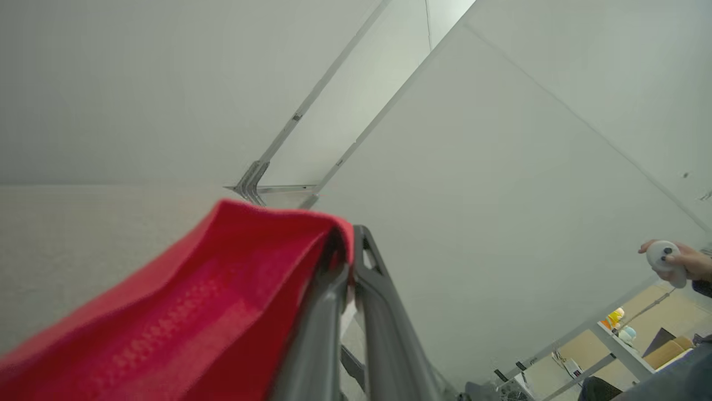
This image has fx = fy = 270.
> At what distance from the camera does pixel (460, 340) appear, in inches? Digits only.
31.9
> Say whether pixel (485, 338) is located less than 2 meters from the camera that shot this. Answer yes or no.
Yes.
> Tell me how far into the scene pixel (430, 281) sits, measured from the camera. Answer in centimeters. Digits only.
82.4
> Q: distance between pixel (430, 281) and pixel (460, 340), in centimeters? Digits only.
19.7
